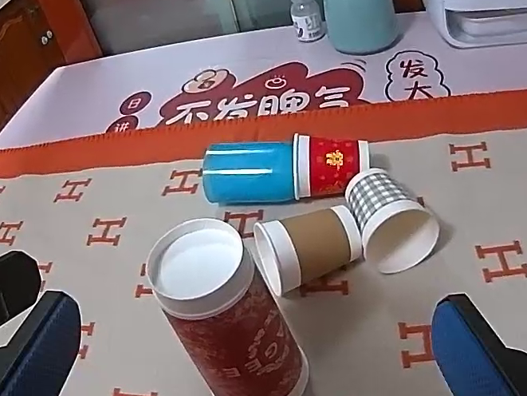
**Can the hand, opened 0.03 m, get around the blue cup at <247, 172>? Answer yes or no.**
No.

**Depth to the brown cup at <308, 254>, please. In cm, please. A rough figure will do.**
Roughly 42 cm.

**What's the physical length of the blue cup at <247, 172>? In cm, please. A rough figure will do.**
Roughly 10 cm.

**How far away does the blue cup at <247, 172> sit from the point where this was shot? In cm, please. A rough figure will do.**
Roughly 52 cm.

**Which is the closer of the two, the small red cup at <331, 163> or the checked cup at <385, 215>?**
The checked cup.

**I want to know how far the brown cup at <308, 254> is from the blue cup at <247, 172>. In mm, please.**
Roughly 134 mm.

